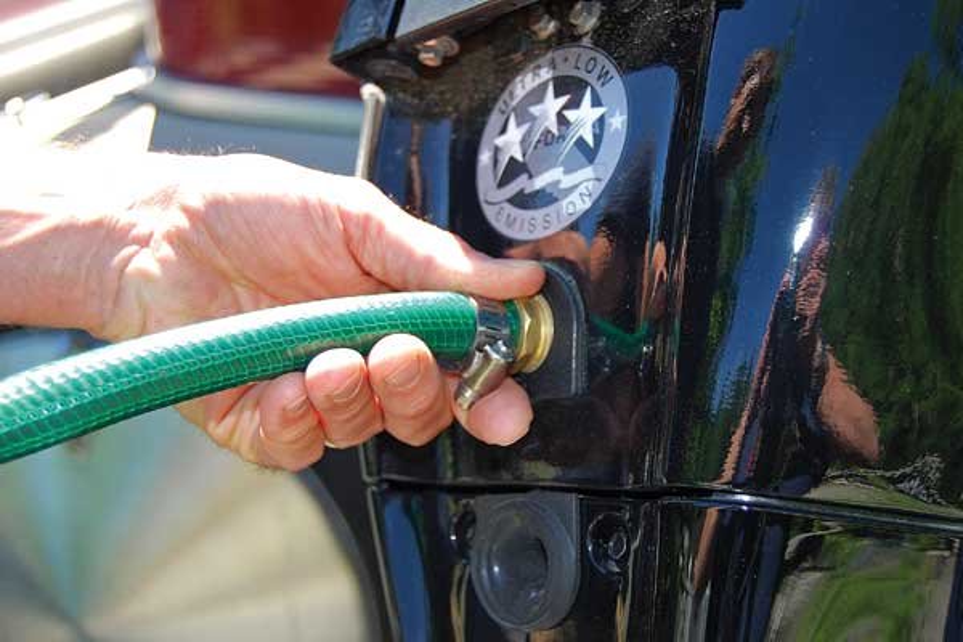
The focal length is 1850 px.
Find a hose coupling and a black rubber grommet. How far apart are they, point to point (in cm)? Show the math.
Hose coupling: pixel (506, 345), depth ~ 52.3 cm
Black rubber grommet: pixel (524, 564), depth ~ 51.6 cm
Gap across the image ~ 6.1 cm
Depth gap = 52.3 - 51.6 = 0.7 cm
Distance = sqrt(gap across the image**2 + depth gap**2) = sqrt(6.1**2 + 0.7**2) = 6.1 cm
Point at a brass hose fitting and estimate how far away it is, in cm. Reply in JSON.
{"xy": [533, 333], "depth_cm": 52.0}
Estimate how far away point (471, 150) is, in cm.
53.7
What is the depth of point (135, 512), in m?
0.582
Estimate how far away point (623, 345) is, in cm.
48.9
